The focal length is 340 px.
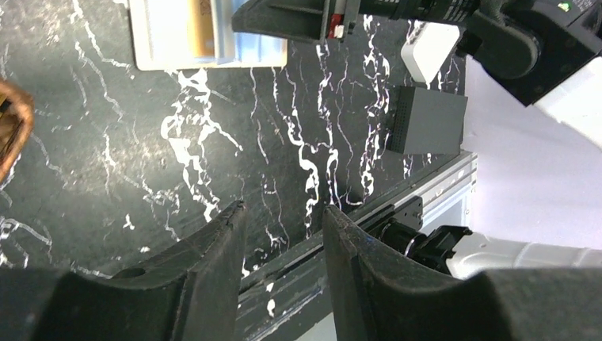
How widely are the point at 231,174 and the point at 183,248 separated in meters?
0.289

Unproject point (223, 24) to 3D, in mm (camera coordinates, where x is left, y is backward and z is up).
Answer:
(71, -312, 135)

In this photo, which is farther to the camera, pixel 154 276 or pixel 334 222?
pixel 334 222

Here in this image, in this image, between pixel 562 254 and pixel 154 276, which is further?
pixel 562 254

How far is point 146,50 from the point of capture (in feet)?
0.941

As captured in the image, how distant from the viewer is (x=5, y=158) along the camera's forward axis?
193mm

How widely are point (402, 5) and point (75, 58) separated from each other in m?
0.262

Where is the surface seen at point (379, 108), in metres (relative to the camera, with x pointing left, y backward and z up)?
(-0.114, -0.502, 0.090)

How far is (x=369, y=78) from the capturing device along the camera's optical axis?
474 millimetres

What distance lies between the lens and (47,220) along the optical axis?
0.275 meters

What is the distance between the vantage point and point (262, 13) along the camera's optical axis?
27.8 centimetres

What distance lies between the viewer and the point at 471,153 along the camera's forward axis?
712 mm

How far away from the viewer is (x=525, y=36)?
8.82 inches

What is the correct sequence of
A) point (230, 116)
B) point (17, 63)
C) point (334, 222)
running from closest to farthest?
1. point (334, 222)
2. point (17, 63)
3. point (230, 116)

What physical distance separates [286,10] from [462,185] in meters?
0.586

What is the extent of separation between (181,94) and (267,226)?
190 mm

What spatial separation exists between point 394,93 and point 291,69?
19.4 centimetres

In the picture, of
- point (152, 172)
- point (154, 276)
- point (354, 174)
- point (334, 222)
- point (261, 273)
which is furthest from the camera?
point (354, 174)

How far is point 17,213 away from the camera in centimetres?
26.1

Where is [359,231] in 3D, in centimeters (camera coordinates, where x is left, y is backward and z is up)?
(-1.8, -10.7, -1.9)

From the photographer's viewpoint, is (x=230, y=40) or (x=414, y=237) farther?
(x=414, y=237)

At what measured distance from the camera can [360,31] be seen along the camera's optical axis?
0.443 m

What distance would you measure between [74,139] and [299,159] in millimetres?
243
